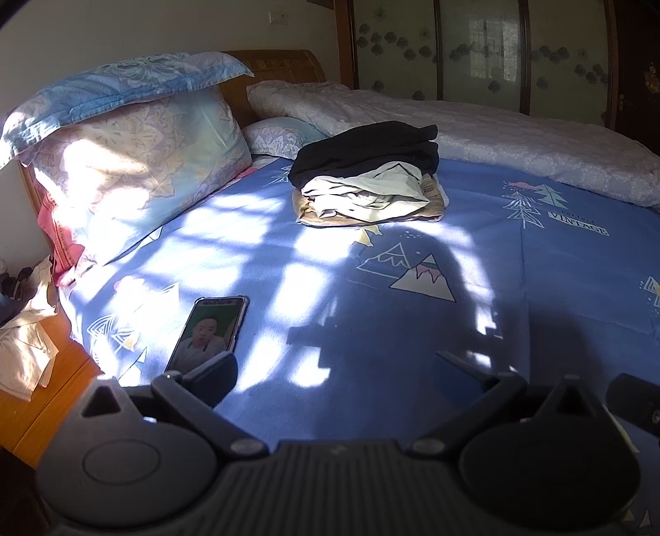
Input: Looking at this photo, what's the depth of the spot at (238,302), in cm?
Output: about 37.9 cm
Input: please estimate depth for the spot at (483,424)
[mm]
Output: about 67 mm
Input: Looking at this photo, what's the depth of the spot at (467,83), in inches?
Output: about 65.9 in
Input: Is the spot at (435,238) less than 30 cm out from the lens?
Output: nope
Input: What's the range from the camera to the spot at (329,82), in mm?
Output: about 1535 mm
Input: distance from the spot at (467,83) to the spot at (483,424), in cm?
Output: about 231.1 cm
